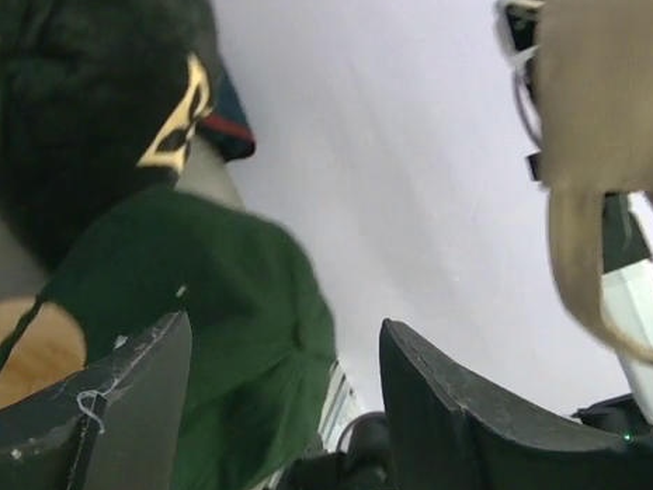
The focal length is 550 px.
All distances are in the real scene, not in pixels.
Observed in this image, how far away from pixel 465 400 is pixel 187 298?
19.5 centimetres

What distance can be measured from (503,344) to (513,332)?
27mm

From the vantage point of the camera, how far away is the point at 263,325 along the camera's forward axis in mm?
262

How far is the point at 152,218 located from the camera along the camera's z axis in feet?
0.92

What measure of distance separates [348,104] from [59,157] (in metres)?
0.53

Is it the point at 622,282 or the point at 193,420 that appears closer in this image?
the point at 193,420

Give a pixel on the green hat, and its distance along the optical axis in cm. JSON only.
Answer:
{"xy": [221, 329], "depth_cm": 25.4}

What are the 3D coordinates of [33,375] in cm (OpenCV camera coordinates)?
(-20.1, 9.0, 36.0)

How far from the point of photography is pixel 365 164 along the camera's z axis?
0.88m

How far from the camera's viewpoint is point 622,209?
1.548 feet

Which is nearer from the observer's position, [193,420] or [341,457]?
[193,420]

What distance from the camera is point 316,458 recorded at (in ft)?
2.21

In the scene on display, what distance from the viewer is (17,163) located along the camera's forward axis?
40.2 centimetres

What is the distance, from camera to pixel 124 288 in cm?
26.4

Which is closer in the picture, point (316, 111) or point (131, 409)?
point (131, 409)

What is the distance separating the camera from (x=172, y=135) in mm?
495

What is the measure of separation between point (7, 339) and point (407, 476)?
238 millimetres

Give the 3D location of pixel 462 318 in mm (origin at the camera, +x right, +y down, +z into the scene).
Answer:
(220, 119, 908)
